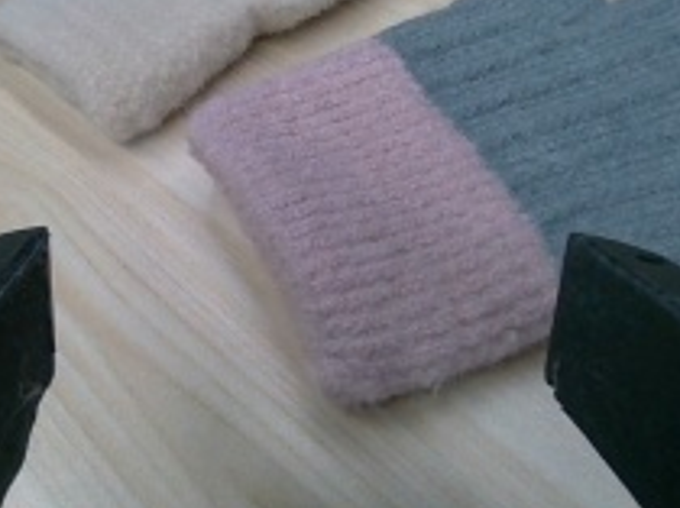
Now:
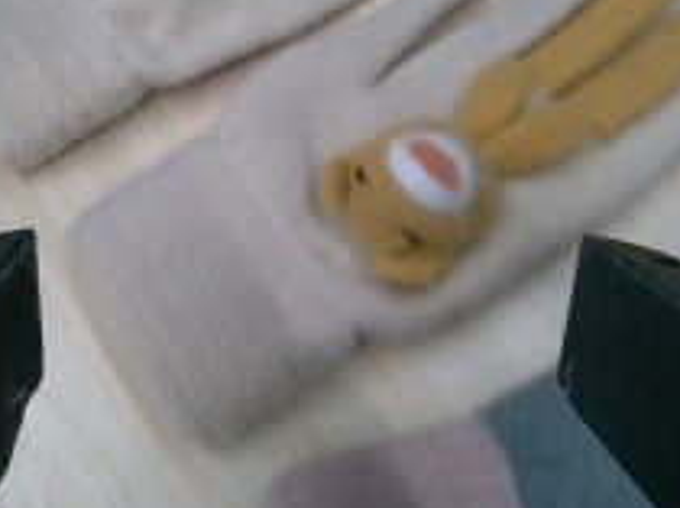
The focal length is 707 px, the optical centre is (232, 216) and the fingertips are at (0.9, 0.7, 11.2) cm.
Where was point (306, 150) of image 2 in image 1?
out of view
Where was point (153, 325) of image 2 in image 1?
[68, 39]
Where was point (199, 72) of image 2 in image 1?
out of view
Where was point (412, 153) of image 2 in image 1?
out of view
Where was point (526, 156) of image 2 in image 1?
out of view
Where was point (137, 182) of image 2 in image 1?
out of view
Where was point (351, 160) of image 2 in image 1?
out of view
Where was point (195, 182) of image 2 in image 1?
out of view
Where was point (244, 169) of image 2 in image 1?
out of view
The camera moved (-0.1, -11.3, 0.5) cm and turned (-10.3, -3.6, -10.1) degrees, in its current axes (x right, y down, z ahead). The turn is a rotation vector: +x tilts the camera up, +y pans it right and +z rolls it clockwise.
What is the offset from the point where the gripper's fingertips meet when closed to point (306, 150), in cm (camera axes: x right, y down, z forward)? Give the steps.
Same point in image 1: out of view, so can't triangulate
Depth by eye ~ 19.8 cm
Right of the camera = (x - centre x) * depth / focal length = (306 - 232) * 19.8 / 707 = 2.1 cm
Down from the camera = (y - centre y) * depth / focal length = (150 - 216) * 19.8 / 707 = -1.8 cm
Offset = (right, down, depth) - fingertips = (2.1, -1.8, 19.8) - (0.9, 0.7, 11.2) = (1.2, -2.5, 8.6) cm
Between the fingers? no
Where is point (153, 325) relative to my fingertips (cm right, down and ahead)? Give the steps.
Same point in image 1: (68, 39)
Lens distortion: small
Without the rotation = (68, 39) rotated by (10.3, 3.6, 10.1) degrees = (151, -125)
Parallax in y = -125 - 325 = -450 px
Pixels from centre = -125 - 216 = -341 px
Depth = (focal length * move down - pixels from centre * move ahead) / parallax = (707 * (-11.3) - (-341) * 0.5) / (-450) = (-7989.1 - (-170.5)) / (-450) = -7818.6 / (-450) = 17.4 cm
Right of the camera = (x - centre x) * depth / focal length = (153 - 232) * 17.4 / 707 = -1.9 cm
Down from the camera = (y - centre y) * depth / focal length = (325 - 216) * 17.4 / 707 = 2.7 cm
Offset = (right, down, depth) - fingertips = (-1.9, 2.7, 17.4) - (0.9, 0.7, 11.2) = (-2.8, 2.0, 6.2) cm
Between the fingers? no
